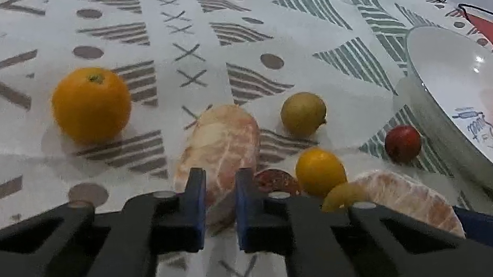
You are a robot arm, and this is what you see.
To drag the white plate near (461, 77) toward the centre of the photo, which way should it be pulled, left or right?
left
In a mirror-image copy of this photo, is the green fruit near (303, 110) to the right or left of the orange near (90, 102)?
left
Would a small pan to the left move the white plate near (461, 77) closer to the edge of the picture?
yes
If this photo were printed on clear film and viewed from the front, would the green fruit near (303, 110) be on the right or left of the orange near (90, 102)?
right
